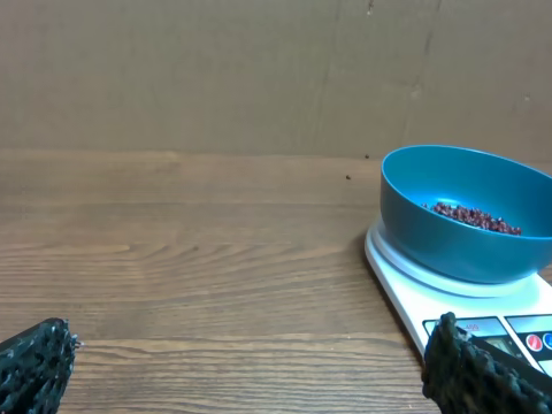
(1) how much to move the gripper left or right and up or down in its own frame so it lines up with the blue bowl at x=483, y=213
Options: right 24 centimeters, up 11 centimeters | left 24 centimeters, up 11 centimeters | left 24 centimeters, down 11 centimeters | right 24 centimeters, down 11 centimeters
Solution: right 24 centimeters, down 11 centimeters
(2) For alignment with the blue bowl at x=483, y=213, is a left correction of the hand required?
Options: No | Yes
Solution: No
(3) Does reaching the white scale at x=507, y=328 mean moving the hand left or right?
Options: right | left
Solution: right
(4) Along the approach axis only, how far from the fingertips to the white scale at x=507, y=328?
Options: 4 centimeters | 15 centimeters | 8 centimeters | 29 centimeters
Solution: 15 centimeters
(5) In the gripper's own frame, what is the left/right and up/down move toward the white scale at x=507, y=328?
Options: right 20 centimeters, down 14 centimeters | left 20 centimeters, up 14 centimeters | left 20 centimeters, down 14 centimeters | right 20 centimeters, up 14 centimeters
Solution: right 20 centimeters, down 14 centimeters
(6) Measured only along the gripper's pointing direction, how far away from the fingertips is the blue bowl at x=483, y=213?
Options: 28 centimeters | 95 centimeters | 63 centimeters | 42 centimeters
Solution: 28 centimeters
